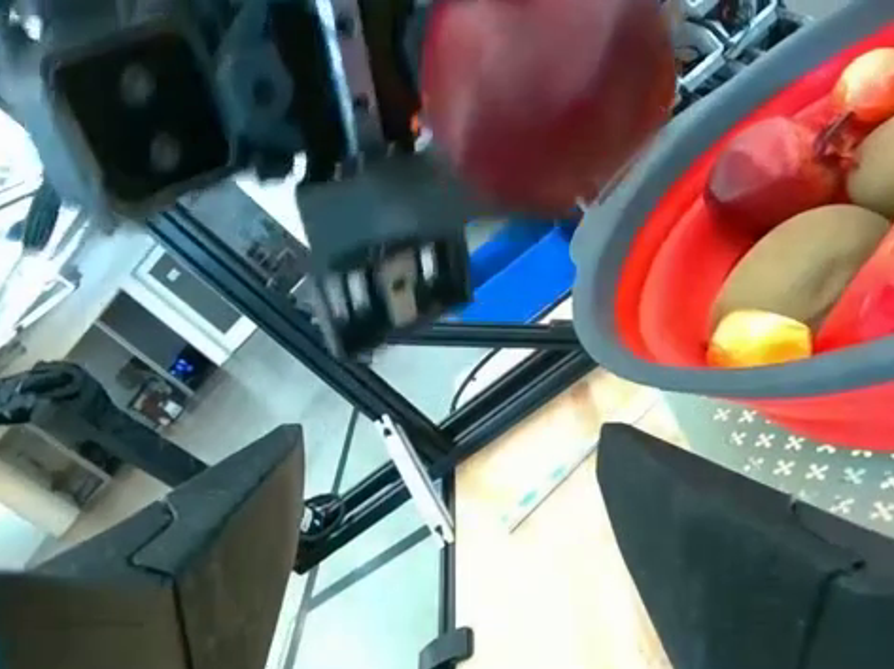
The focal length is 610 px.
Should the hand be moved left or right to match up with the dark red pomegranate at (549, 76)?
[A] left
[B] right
[B] right
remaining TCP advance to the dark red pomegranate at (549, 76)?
1.5 centimeters.
